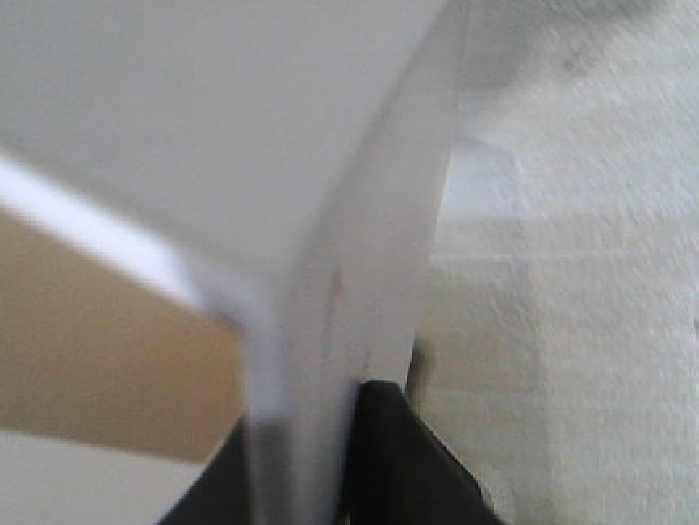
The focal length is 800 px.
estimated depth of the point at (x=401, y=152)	13 centimetres
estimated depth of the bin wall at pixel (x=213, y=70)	10 centimetres
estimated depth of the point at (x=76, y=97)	8 centimetres
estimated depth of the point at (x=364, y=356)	12 centimetres
